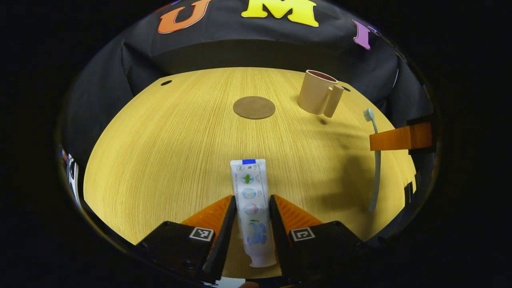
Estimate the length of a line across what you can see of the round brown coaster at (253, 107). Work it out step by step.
Real size: about 8.9 cm
Edge pixels: (233, 107), (275, 107)
Size in pixels = 275 - 233 = 42 px
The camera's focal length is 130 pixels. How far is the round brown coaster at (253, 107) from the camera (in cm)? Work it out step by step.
Distance from the camera = focal length * real size / size in pixels = 130 * 8.9 / 42 = 27.5 cm
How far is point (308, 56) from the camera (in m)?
0.396
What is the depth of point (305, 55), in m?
0.395
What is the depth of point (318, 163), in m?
0.179
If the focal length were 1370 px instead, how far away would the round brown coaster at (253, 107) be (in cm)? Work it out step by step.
Distance from the camera = focal length * real size / size in pixels = 1370 * 8.9 / 42 = 290.3 cm
